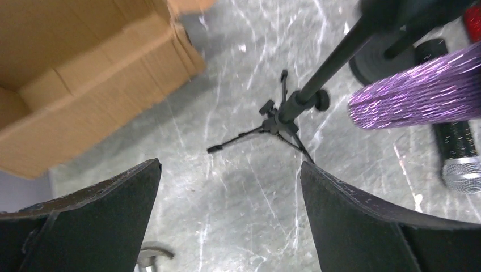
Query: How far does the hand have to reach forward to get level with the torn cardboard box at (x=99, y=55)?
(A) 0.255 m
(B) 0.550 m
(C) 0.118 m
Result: (A) 0.255 m
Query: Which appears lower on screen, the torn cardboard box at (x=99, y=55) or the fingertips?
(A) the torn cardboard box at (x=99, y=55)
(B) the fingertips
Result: (B) the fingertips
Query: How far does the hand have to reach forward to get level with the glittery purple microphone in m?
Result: 0.027 m
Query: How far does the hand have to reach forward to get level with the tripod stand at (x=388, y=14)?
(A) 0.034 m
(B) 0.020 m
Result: (B) 0.020 m
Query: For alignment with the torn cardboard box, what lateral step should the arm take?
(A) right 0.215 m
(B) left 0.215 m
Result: (B) left 0.215 m
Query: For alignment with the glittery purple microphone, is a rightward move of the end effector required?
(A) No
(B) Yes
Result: (B) Yes
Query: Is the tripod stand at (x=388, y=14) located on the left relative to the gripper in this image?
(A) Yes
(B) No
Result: (B) No
